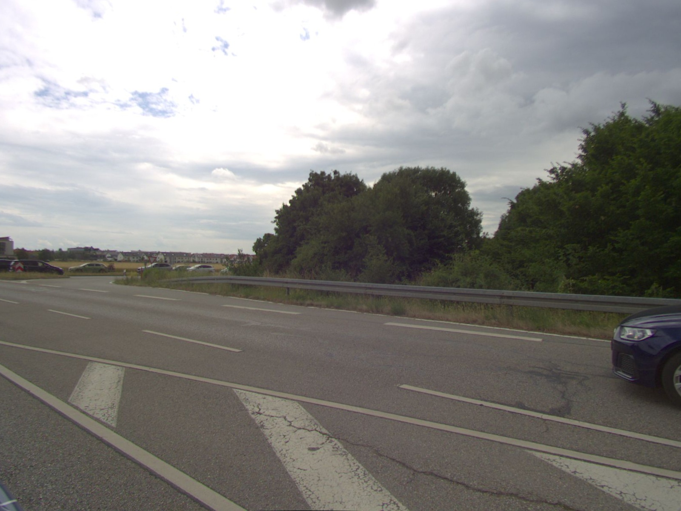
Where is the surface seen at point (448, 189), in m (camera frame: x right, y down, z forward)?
(8.13, -4.91, 32.98)

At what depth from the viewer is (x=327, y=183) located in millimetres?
35269

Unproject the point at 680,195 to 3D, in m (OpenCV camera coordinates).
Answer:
(9.86, -1.70, 13.11)

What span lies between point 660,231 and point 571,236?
2660mm

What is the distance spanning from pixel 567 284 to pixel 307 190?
85.3ft

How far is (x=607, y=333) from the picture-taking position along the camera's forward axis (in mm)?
8021

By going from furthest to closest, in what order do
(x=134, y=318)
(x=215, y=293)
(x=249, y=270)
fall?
(x=249, y=270), (x=215, y=293), (x=134, y=318)

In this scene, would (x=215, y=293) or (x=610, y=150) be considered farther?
(x=215, y=293)

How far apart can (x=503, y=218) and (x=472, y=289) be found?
26244 millimetres

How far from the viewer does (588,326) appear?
8.28 m

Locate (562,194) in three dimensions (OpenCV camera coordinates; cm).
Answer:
(801, -215, 1601)

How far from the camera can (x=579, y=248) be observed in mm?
15407

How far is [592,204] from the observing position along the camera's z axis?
14123 mm

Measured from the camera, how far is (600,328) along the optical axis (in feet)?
26.8

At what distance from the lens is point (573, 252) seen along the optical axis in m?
14.4

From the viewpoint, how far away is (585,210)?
14.7m

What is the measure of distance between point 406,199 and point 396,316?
13416mm

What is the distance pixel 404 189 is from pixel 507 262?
7.51 m

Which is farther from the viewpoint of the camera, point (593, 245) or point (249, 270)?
point (249, 270)

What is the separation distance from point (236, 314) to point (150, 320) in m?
2.20

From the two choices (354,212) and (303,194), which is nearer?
(354,212)

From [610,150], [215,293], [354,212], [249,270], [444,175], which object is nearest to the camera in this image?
[610,150]

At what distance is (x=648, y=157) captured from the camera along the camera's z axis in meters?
13.5
